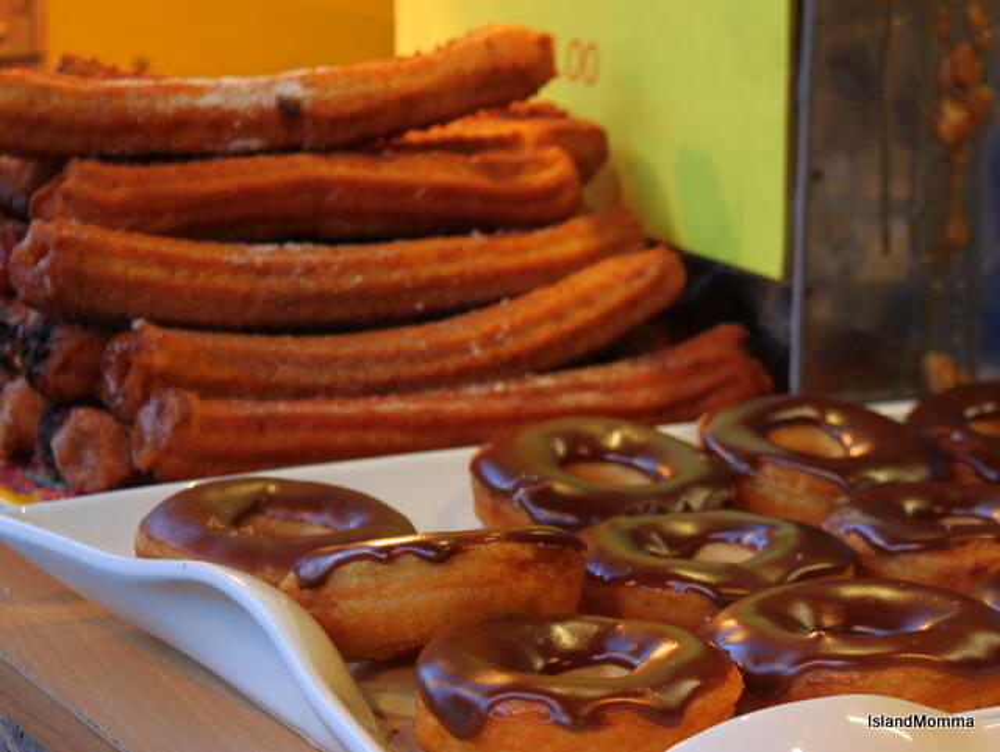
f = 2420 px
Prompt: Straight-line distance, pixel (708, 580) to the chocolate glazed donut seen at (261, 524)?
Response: Approx. 6.0 inches

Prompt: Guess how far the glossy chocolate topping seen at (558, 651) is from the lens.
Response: Approx. 26.4 inches

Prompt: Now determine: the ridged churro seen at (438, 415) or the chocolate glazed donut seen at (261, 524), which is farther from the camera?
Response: The ridged churro

